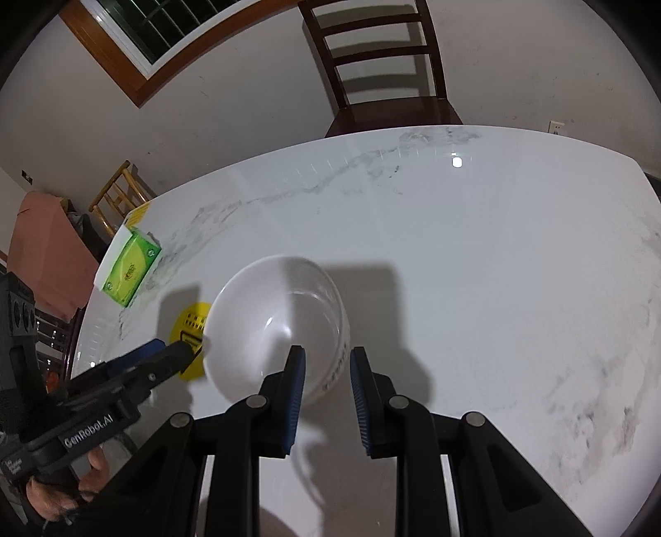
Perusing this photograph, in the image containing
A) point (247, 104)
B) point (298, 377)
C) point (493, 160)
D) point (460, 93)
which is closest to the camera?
point (298, 377)

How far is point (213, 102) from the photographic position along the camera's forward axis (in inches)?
29.34

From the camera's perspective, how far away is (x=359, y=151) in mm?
305

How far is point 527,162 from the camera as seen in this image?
207 mm

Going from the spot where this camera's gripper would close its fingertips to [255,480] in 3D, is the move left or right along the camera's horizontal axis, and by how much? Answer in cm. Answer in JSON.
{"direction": "left", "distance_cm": 1.9}

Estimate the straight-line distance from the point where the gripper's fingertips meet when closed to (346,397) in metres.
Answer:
0.076

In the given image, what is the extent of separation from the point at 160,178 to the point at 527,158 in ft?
5.151

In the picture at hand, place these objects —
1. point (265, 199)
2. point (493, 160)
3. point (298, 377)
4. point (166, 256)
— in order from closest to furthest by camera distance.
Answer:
point (298, 377) → point (493, 160) → point (265, 199) → point (166, 256)

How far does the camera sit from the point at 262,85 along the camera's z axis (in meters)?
0.689

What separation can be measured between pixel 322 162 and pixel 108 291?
0.432 m

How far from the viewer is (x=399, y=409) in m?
0.070

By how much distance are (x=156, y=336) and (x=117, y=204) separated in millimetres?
1344

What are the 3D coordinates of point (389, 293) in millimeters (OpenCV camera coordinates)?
(53, 7, 209)

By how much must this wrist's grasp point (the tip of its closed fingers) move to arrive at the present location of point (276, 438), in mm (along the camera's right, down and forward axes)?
(-16, 9, -64)

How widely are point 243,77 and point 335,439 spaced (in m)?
1.048

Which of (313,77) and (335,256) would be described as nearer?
(335,256)

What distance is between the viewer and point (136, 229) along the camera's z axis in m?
0.388

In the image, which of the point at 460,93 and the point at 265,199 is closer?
the point at 265,199

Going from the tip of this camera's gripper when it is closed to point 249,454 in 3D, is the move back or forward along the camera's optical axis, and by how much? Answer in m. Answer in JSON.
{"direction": "back", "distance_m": 0.076}

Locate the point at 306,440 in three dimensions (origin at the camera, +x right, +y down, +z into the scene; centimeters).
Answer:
(-1.6, 12.6, 17.8)

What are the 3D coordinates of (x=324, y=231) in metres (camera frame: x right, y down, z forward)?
(-0.002, -0.057, 0.264)

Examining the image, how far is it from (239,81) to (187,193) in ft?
1.960

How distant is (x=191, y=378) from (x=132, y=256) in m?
0.265

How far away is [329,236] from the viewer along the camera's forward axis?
259 millimetres

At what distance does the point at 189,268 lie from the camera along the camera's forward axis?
0.330 m

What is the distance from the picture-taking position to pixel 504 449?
47 mm
